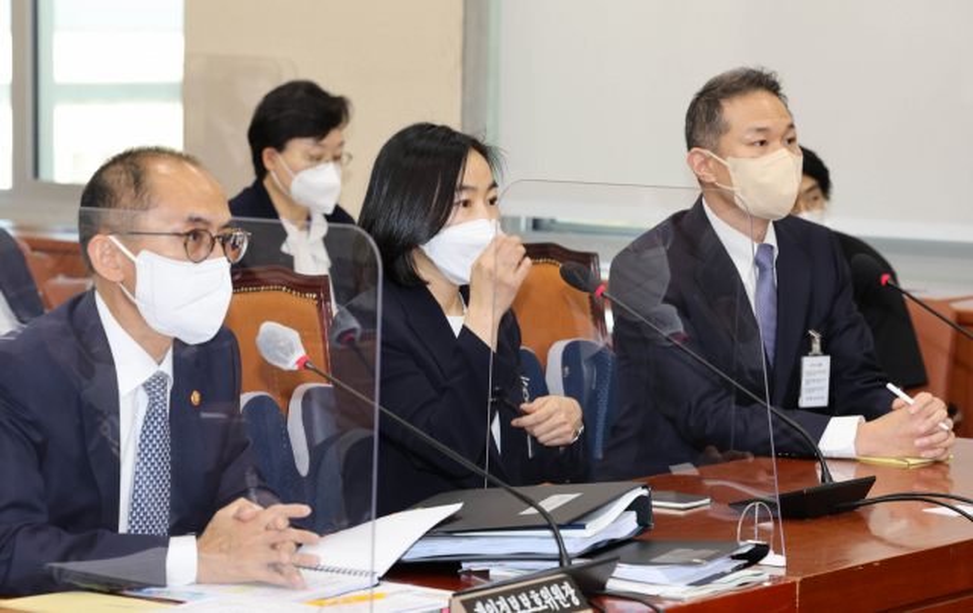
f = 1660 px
[request] how long is the thing, the folder seen at [543, 495]
[reply] Approximately 0.30m.
[request] The microphone stand seen at [566, 565] width?
[reply] Approximately 0.12m.
[request] Which is the longer object end to end, the microphone stand seen at [566, 565] or the spiral notebook seen at [335, 562]?
[reply] The microphone stand.
